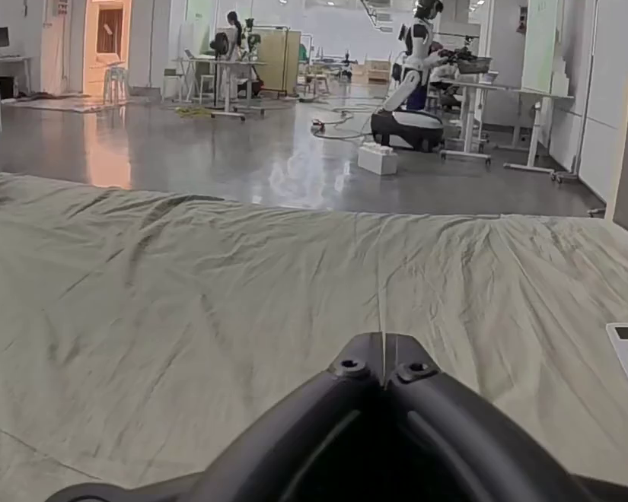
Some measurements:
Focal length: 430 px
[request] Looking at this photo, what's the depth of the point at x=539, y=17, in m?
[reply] about 3.322 metres
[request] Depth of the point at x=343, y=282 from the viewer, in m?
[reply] about 0.706 metres
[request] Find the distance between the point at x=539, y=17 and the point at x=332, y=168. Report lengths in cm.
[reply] about 254.2 centimetres
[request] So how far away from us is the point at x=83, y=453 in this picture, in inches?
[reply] about 14.3 inches
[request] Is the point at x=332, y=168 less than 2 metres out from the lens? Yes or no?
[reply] no
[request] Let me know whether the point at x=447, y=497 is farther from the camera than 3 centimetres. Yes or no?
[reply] yes
